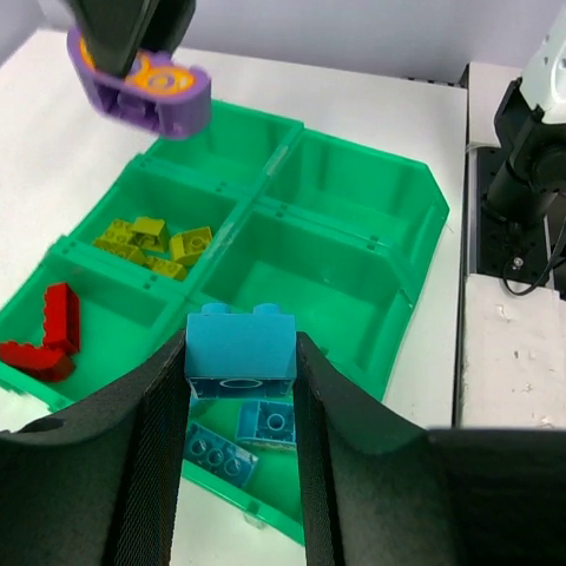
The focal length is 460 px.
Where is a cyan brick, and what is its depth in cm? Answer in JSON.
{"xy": [239, 351], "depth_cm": 13.1}
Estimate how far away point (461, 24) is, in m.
0.634
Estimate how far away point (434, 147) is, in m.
0.597
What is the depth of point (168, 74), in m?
0.196
